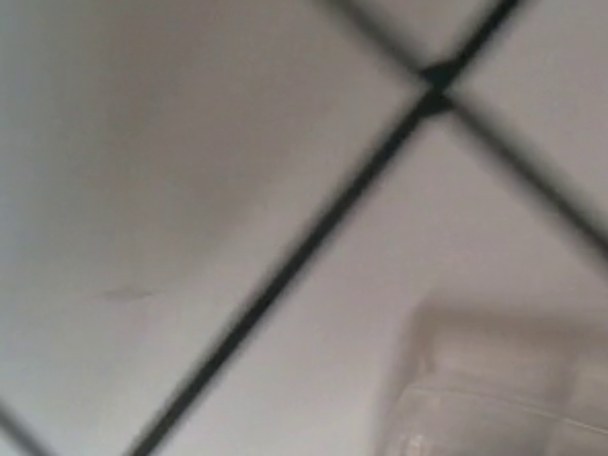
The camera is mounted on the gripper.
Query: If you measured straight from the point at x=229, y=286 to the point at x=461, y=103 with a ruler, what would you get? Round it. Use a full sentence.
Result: Taking depth into account, the point at x=229, y=286 and the point at x=461, y=103 are 5 cm apart.
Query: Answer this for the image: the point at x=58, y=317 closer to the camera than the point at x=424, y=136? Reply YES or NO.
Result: NO
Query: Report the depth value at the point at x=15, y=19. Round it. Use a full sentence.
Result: Along the camera's viewing axis, the point at x=15, y=19 is 14 cm out.
